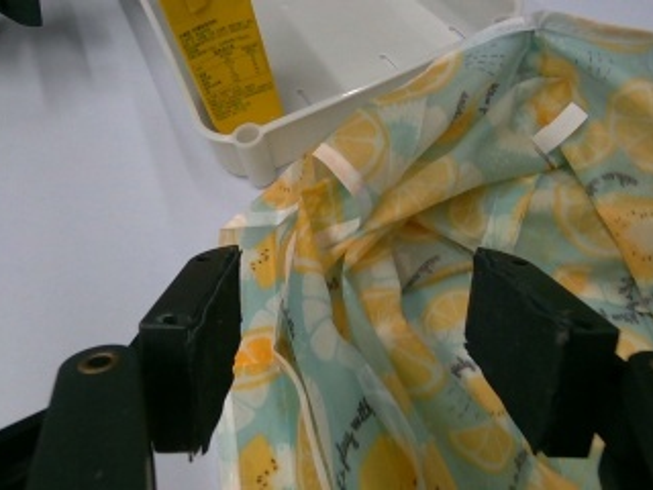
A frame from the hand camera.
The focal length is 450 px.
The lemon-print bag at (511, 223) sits 20.4 centimetres from the camera.
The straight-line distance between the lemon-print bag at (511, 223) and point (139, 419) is 18.7 centimetres.
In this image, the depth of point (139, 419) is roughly 5.5 centimetres.
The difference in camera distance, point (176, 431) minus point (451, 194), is -12.3 centimetres.
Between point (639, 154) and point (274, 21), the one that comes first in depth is point (639, 154).
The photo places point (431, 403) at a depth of 15.6 centimetres.
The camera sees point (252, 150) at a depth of 23.1 centimetres.
